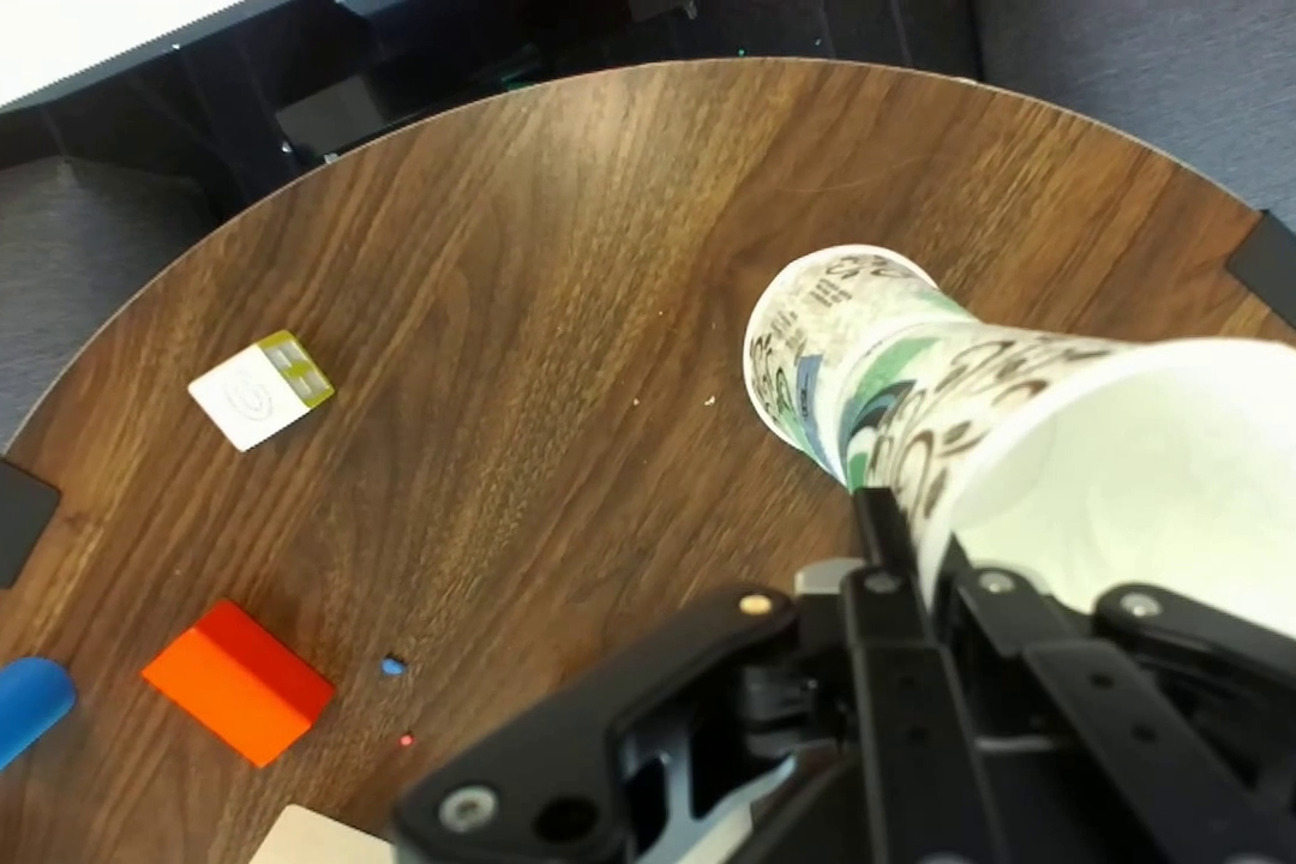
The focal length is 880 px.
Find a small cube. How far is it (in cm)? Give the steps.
Location: (259, 391)
Endpoints: (237, 352), (284, 426)
Size in the image = √((284 - 237)² + (426 - 352)²) = 88 px
True size ≈ 3.0 cm
Distance from the camera = focal length · true size / size in the image = 880 · 3.0 / 88 = 30.0 cm
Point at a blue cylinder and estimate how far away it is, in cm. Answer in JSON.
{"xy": [19, 703], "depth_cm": 34.2}
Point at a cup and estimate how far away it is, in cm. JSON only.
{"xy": [1182, 463], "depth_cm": 18.6}
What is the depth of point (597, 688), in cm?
10.4
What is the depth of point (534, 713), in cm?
10.0
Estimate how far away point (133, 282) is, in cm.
98.8
